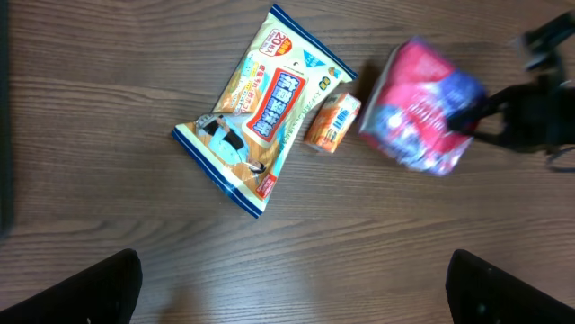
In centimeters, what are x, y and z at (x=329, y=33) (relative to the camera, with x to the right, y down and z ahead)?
(5.5, -17.5, 39.5)

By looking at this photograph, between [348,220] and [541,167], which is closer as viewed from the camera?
[348,220]

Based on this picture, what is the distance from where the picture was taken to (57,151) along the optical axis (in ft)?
1.087

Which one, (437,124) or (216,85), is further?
(216,85)

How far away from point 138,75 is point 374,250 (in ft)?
1.304

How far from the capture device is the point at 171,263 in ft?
1.217

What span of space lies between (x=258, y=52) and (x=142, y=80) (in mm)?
142

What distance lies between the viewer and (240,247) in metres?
0.390

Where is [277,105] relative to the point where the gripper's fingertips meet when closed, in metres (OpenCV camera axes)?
(-0.012, -0.102, 0.254)

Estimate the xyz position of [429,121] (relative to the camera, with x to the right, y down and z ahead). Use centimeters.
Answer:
(15.9, -4.7, 32.9)

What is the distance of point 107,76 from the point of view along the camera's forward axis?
33.7 centimetres

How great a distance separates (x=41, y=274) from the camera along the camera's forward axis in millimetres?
338

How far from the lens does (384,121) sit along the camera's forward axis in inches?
12.62

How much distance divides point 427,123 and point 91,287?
33.8cm

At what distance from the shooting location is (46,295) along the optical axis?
66 millimetres

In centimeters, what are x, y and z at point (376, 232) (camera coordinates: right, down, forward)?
(13.2, 10.4, 43.6)

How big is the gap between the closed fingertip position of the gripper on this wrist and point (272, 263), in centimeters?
32.5

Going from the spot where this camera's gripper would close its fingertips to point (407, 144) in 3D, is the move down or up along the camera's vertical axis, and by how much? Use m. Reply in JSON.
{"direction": "up", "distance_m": 0.054}

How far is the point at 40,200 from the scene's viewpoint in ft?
1.087

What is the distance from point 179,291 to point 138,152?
185mm

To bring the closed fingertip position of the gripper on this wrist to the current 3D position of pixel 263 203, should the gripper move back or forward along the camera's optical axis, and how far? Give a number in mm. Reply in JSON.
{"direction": "forward", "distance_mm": 238}

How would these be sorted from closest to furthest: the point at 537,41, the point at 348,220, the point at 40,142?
the point at 537,41
the point at 40,142
the point at 348,220

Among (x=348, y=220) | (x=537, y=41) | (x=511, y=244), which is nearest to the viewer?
(x=537, y=41)

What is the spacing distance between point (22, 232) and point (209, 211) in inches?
8.18

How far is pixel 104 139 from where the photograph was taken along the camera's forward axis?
341mm

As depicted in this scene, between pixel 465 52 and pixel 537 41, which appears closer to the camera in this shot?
pixel 537 41

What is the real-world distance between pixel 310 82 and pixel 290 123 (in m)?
0.054
